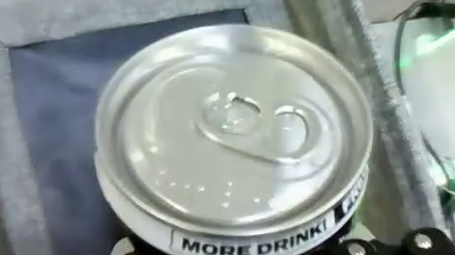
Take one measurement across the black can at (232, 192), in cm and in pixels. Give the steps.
Actual span ≈ 6.2 cm
Edge pixels: (103, 192), (363, 192)
Span in pixels = 363 - 103 = 260 px
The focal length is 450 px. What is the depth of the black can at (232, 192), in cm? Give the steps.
Distance from the camera = focal length · actual span / span in pixels = 450 · 6.2 / 260 = 10.7 cm
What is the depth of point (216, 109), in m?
0.10
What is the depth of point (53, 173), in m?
0.24
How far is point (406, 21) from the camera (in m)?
0.53
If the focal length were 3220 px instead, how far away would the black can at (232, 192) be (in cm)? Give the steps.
Distance from the camera = focal length · actual span / span in pixels = 3220 · 6.2 / 260 = 76.8 cm
